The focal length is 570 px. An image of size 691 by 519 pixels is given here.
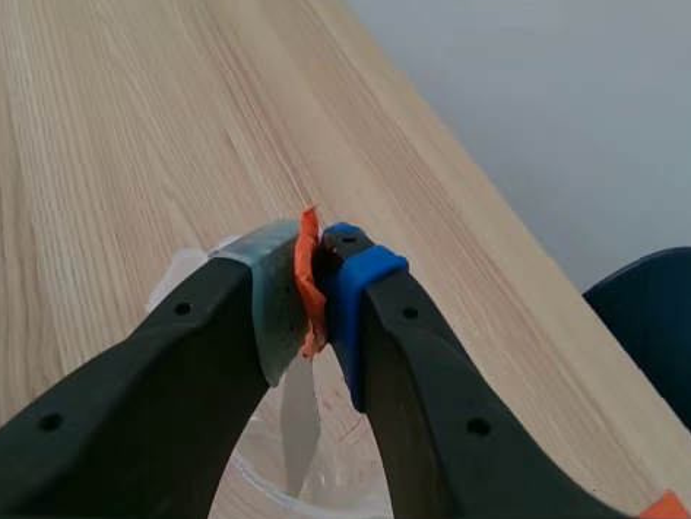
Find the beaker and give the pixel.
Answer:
(247, 503)

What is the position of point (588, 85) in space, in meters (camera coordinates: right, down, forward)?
(0.399, -0.286, 0.910)

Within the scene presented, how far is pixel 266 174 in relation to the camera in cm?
42.3

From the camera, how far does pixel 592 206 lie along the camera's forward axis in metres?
1.032

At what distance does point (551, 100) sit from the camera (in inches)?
37.19

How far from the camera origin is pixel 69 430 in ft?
0.198

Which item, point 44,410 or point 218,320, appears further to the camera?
point 218,320

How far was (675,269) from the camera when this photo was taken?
514mm

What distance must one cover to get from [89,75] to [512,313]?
0.359 meters

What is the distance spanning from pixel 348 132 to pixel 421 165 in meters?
0.075

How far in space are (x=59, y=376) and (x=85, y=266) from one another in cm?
6.6

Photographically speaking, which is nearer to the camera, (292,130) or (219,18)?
(292,130)

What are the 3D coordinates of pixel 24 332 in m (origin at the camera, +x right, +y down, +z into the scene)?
(-0.149, 0.034, 0.272)

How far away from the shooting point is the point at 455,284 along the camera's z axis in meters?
0.431

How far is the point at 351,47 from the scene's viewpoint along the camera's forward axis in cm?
63.4

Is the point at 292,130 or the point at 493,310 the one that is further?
the point at 292,130

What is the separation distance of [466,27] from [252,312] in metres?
0.936

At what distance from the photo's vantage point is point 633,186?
38.69 inches
